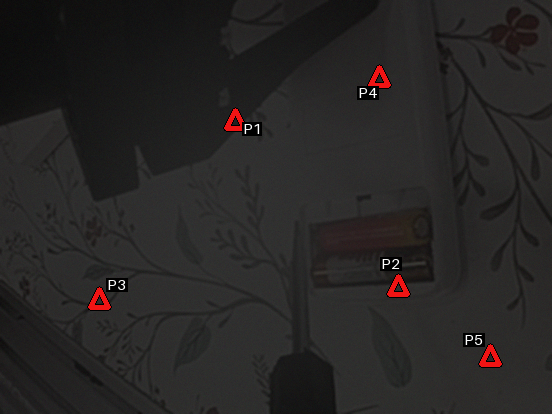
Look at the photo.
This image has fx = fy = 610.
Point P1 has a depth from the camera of 175 millimeters.
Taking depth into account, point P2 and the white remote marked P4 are 65 millimeters apart.
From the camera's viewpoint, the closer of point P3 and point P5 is point P5.
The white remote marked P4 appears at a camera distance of 186 millimeters.
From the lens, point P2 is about 183 millimeters away.
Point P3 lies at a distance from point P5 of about 209 millimeters.
